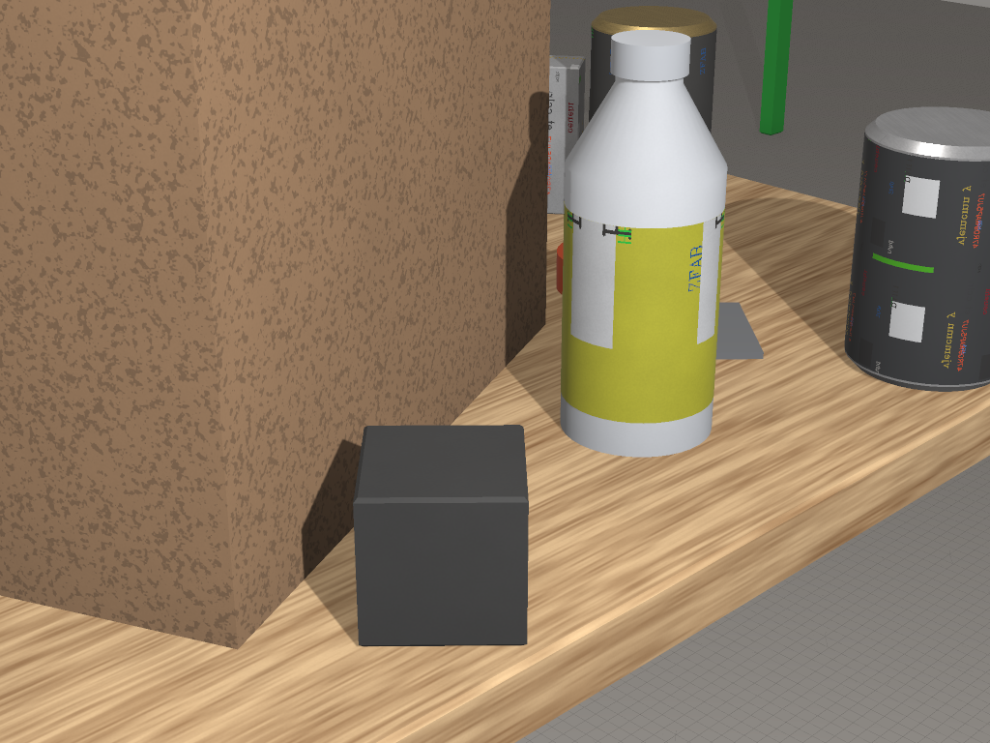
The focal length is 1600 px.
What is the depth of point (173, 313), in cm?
47.3
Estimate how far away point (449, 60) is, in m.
0.610
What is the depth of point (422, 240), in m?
0.611
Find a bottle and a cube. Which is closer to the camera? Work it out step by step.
Bottle: at (642, 259), depth ≈ 60.7 cm
Cube: at (442, 536), depth ≈ 49.9 cm
Comparison: 49.9 < 60.7
Answer: cube
